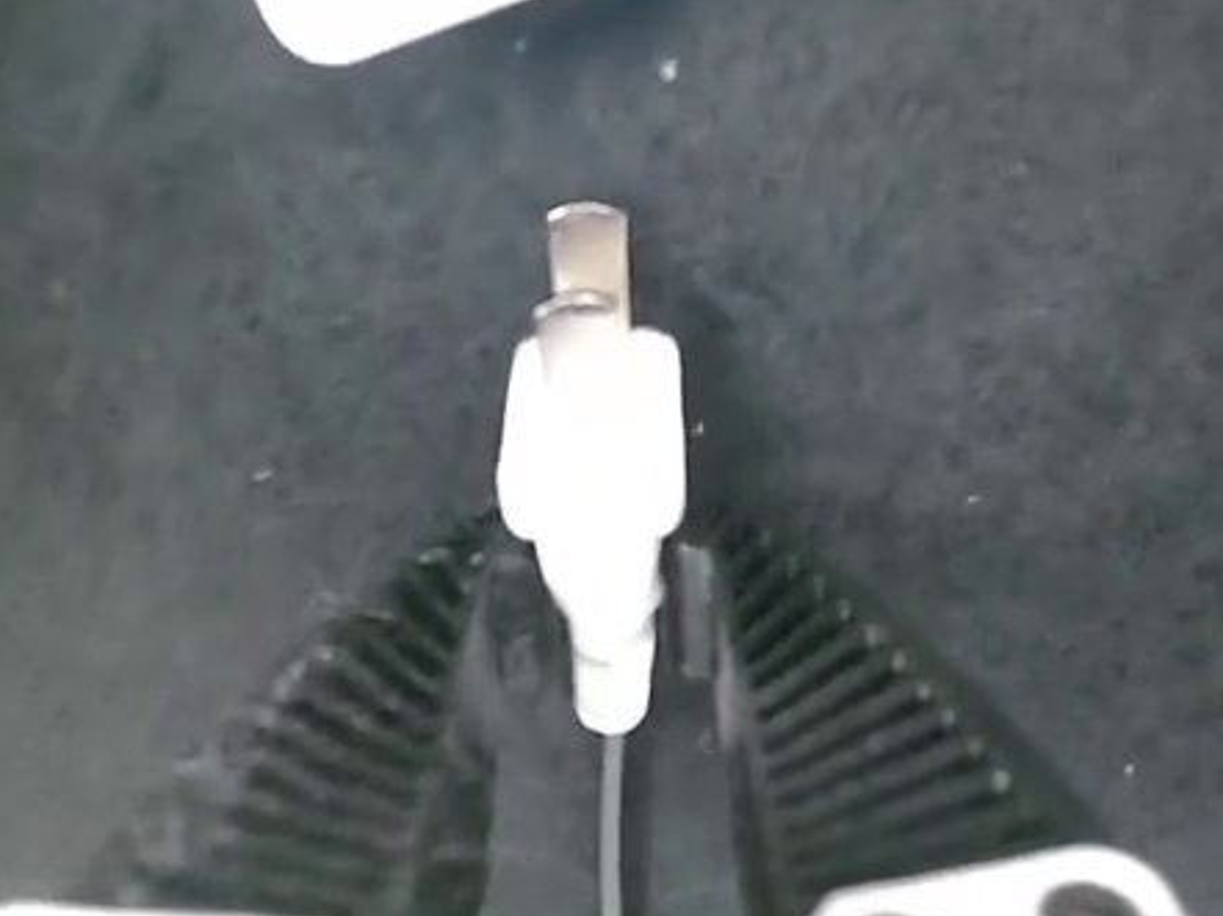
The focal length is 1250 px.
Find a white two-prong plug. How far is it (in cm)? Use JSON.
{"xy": [596, 435], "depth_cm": 10.4}
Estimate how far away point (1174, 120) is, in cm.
10.1
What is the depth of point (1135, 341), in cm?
10.9
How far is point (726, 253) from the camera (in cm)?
10.6
